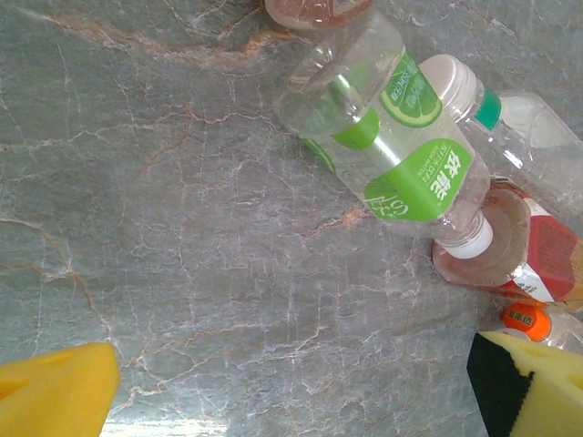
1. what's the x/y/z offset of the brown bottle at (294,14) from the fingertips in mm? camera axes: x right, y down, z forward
(2, -133, 77)
